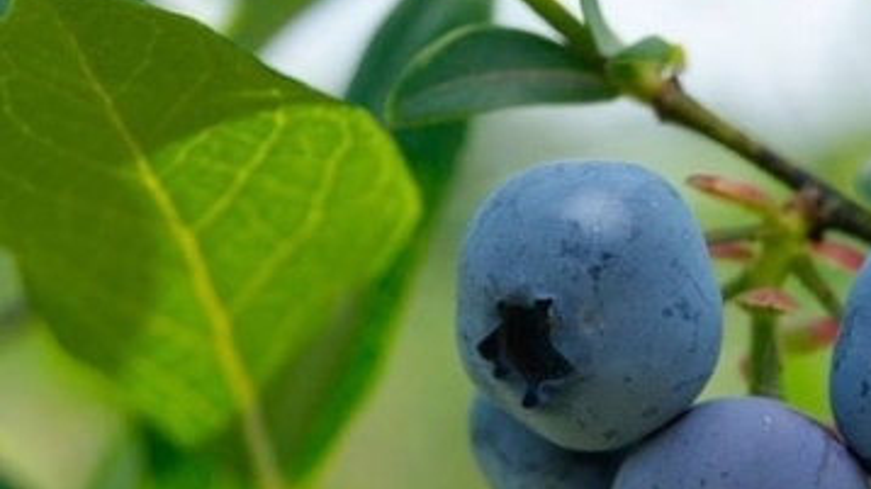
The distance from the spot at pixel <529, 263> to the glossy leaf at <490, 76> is 2.4 centimeters.
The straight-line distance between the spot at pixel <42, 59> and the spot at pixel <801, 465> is 5.0 centimeters.
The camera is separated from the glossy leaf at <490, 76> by 19.3 centimeters.
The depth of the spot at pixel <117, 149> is 20.2 centimeters.
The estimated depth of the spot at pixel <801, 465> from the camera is 17.6 centimeters.
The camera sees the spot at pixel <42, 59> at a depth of 18.9 centimeters.
